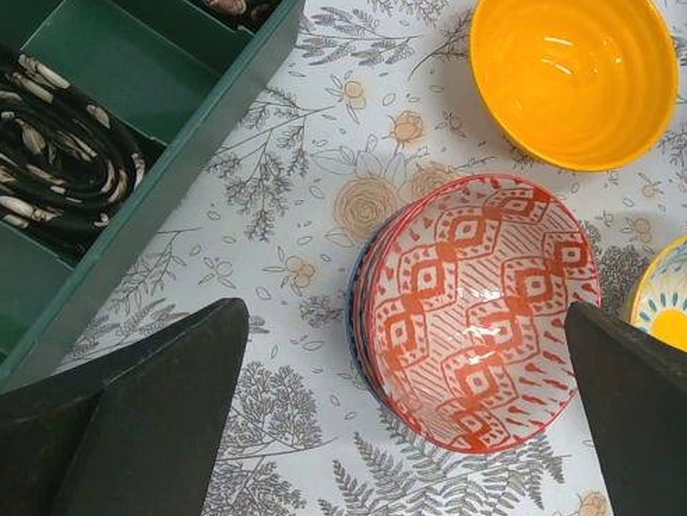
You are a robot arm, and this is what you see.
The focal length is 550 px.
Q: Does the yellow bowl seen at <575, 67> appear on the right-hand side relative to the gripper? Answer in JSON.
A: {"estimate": true}
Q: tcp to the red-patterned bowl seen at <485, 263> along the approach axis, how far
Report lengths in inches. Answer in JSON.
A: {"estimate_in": 3.5}
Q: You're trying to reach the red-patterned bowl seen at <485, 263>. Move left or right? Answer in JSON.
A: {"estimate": "right"}
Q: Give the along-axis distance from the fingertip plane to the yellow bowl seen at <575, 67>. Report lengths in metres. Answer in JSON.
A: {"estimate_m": 0.218}
